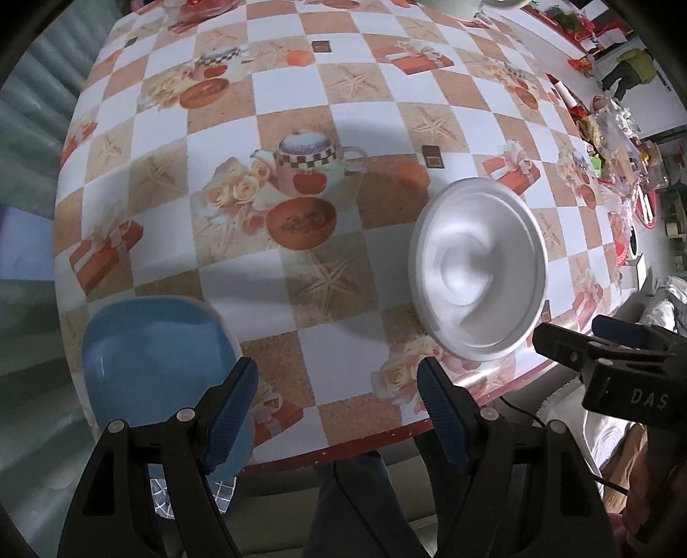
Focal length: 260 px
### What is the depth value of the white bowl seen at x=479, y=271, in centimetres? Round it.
Approx. 21 centimetres

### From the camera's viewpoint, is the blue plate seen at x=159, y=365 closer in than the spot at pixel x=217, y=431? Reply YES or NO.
NO

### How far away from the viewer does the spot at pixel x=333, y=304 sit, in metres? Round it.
Approx. 0.20 metres

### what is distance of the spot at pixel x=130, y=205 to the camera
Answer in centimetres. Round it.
Approx. 17 centimetres

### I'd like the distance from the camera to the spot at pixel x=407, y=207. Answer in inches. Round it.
Approx. 8 inches

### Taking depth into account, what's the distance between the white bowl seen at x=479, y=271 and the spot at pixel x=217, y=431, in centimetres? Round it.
Approx. 22 centimetres

